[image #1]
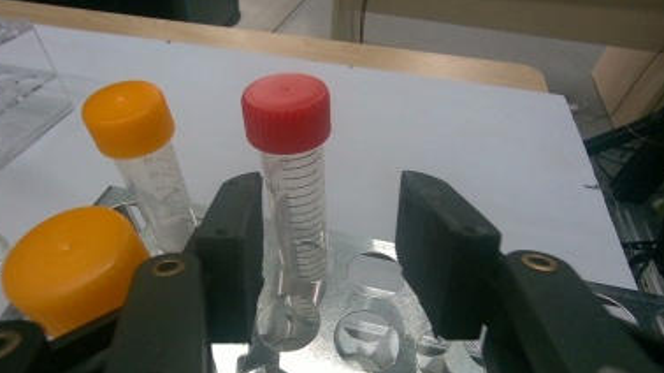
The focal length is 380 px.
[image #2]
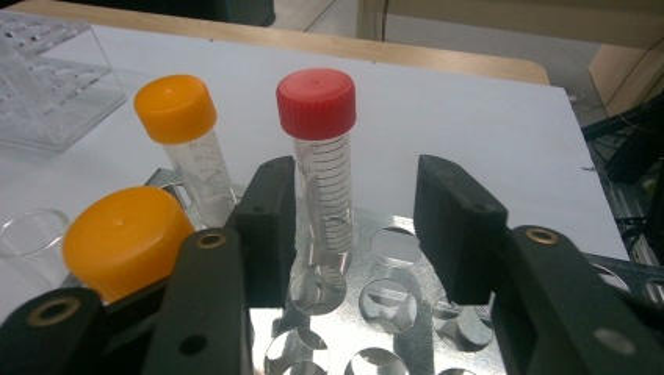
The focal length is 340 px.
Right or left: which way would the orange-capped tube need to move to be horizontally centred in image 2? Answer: Right.
